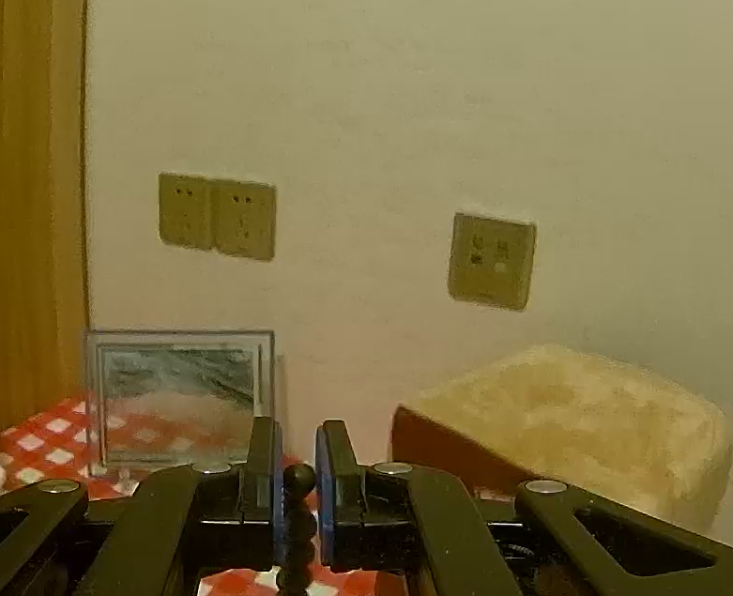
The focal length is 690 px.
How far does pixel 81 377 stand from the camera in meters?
0.973

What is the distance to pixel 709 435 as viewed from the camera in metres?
0.497

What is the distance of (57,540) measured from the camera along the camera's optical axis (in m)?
0.073

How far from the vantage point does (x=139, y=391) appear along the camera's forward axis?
0.778 metres

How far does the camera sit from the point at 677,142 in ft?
2.008

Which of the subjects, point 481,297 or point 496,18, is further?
point 481,297

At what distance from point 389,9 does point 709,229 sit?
0.393m

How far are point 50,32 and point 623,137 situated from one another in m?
0.703

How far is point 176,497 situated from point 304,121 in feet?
2.347

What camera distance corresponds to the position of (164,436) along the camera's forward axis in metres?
0.789

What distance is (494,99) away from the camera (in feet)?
2.209

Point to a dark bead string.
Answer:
(297, 535)

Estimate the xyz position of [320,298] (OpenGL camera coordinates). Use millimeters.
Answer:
(-53, 0, -813)

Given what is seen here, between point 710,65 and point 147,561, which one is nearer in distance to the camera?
point 147,561

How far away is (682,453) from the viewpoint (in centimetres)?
46.9

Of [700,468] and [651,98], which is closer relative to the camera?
[700,468]

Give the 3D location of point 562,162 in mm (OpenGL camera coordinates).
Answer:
(195, 131, -664)

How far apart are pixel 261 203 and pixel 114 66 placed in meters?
0.288
